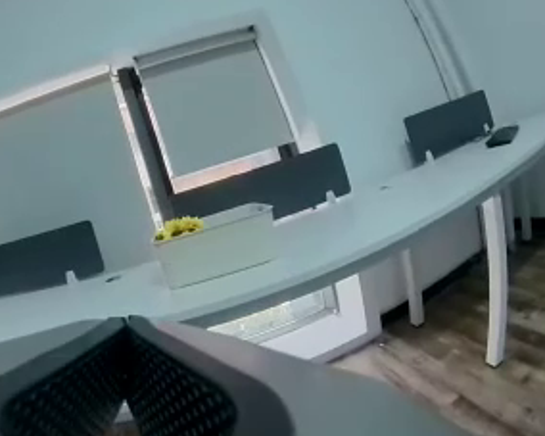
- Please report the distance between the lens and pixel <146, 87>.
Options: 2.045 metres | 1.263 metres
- 1.263 metres
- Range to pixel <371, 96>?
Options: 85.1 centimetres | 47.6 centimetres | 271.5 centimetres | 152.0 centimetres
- 152.0 centimetres
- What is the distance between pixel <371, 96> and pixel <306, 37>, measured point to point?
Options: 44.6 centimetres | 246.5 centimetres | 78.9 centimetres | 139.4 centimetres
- 44.6 centimetres
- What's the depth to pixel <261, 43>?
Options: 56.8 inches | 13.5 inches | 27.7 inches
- 56.8 inches
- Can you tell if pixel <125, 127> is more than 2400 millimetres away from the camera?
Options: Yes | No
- No
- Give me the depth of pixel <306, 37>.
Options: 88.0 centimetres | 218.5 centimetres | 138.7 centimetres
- 138.7 centimetres
